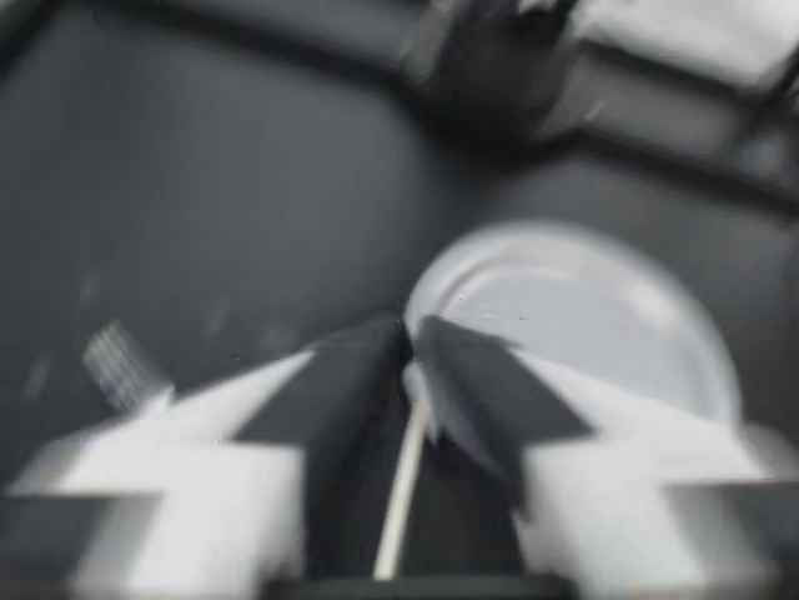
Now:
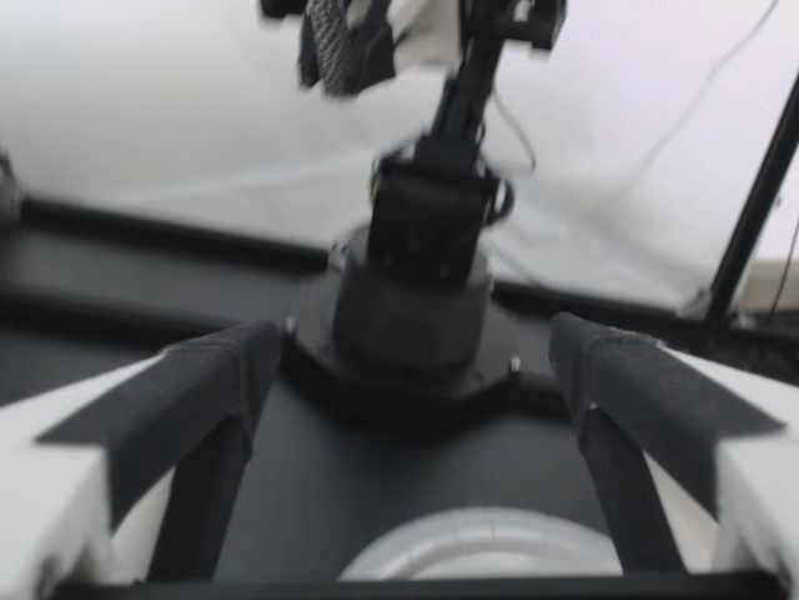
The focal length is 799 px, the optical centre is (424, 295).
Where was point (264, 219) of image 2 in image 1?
out of view
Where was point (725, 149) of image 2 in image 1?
out of view
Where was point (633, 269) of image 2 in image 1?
[722, 28]
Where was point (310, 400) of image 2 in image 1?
[414, 118]
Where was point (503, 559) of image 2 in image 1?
[550, 268]
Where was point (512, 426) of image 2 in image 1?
[577, 164]
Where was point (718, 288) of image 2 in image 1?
[794, 61]
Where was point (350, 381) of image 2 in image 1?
[449, 107]
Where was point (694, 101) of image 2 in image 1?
out of view
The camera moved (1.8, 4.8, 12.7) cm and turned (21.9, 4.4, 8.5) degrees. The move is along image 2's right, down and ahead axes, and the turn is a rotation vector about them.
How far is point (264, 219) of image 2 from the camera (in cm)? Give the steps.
Same point in image 1: out of view, so can't triangulate
Depth by eye ≈ 89.9 cm
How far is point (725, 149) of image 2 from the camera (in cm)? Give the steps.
Same point in image 1: out of view, so can't triangulate
Depth by eye ≈ 82.7 cm
